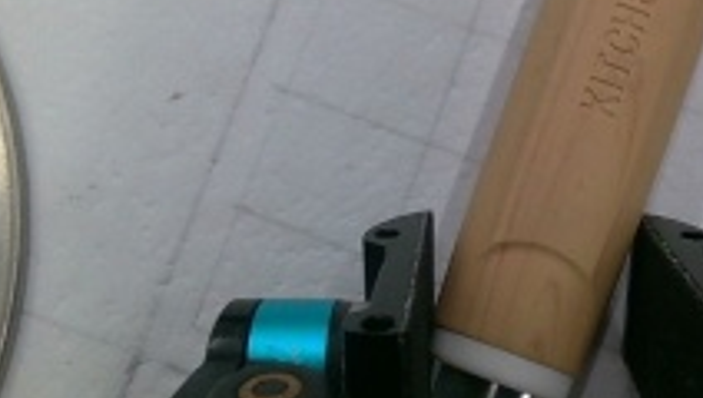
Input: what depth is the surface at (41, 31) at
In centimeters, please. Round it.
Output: 12 cm
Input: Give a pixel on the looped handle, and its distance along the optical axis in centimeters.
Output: I can't tell, because I don't see any looped handle.
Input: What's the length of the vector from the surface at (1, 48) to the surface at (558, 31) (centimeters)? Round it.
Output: 9 cm
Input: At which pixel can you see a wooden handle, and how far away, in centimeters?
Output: (598, 91), 9 cm
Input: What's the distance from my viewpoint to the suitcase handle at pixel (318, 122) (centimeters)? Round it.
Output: I don't see the suitcase handle anywhere in the frame.
